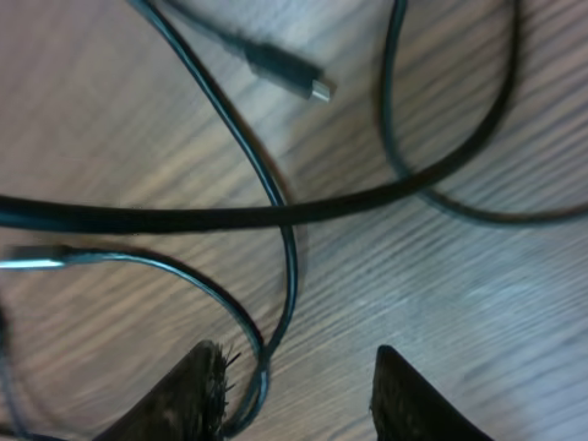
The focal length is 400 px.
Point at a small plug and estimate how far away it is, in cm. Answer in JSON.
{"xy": [276, 63], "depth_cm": 14.4}
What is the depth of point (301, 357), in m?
0.20
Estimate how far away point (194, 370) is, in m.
0.08
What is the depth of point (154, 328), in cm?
20.7
